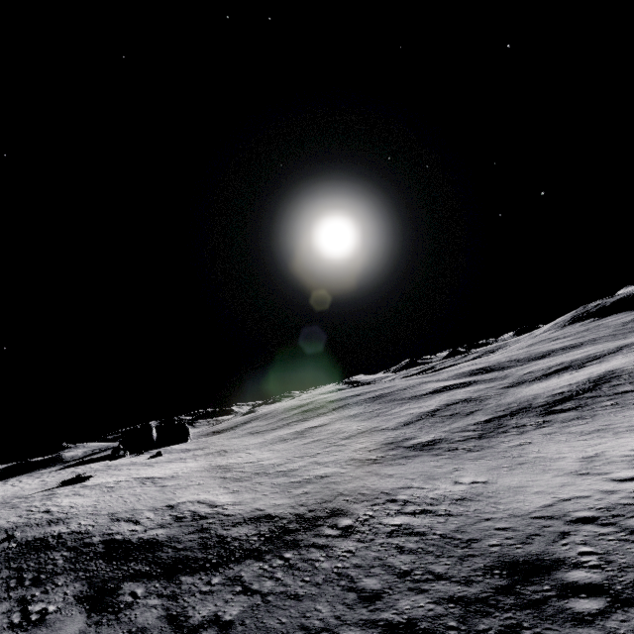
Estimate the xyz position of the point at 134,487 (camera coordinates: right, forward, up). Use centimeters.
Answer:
(-2115, 3669, -1978)

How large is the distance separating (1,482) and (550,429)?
261 ft

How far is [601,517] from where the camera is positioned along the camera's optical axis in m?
14.4

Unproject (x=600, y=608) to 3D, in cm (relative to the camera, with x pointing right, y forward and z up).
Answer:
(911, 1018, -937)

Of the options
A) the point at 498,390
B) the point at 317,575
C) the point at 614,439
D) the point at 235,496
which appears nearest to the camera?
the point at 317,575

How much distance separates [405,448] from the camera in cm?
3388

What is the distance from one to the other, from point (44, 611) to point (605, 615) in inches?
1014

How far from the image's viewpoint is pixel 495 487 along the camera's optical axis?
20.1 m

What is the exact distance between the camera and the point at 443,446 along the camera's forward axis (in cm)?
3164

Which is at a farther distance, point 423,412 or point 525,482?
point 423,412

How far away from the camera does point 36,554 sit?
22.7m

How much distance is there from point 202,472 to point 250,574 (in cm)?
2845

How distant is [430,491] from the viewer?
72.4ft

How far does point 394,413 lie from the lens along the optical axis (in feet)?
186

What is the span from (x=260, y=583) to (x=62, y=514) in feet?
78.3

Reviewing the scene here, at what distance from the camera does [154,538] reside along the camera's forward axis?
23688 millimetres

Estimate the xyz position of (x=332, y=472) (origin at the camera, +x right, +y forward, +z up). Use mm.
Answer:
(1533, 31656, -15482)

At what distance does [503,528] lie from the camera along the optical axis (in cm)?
1573

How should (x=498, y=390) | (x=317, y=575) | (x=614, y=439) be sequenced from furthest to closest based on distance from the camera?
(x=498, y=390), (x=614, y=439), (x=317, y=575)

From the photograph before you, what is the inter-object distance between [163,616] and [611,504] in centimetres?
2238

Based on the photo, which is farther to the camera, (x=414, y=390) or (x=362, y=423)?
(x=414, y=390)

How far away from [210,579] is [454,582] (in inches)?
519

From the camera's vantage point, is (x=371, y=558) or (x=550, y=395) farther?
(x=550, y=395)
